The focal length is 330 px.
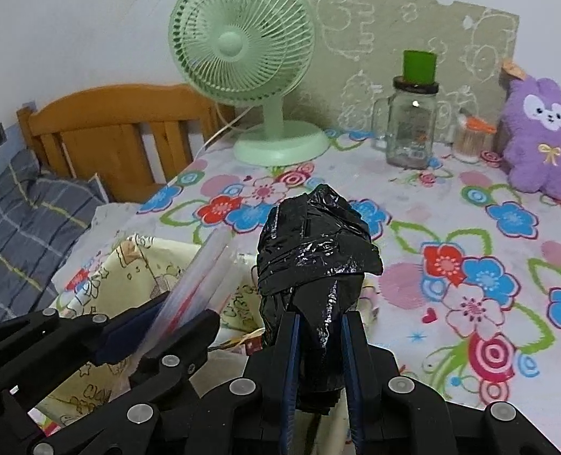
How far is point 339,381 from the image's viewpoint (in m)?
0.113

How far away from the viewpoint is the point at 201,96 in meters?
0.670

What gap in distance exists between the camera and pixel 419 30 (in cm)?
47.8

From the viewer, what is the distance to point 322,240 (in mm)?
132

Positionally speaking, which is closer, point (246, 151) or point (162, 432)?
point (162, 432)

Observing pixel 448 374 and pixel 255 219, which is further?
pixel 255 219

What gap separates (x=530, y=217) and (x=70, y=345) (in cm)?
52.0

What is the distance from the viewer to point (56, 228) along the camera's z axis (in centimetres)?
77.0

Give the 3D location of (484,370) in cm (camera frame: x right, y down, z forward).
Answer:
(17.1, 12.3, 22.4)

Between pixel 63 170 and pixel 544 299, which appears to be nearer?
pixel 544 299

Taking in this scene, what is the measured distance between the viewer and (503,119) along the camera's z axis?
0.454 meters

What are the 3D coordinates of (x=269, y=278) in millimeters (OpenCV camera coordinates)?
(-5, 21, 138)

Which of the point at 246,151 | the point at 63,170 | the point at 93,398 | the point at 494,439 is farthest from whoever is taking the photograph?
the point at 63,170

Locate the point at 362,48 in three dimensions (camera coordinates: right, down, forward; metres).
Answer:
(0.143, -0.336, 0.540)

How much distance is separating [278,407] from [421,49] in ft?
2.023

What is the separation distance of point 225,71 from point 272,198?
0.632 ft

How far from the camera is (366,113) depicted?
0.614m

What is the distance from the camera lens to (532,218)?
0.373 meters

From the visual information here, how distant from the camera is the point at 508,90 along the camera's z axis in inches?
18.47

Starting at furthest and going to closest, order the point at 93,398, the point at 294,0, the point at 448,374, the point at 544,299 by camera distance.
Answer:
1. the point at 294,0
2. the point at 544,299
3. the point at 448,374
4. the point at 93,398

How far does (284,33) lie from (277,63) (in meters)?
0.044

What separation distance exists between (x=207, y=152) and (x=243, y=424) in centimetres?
59.3

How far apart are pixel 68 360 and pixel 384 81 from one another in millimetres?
628
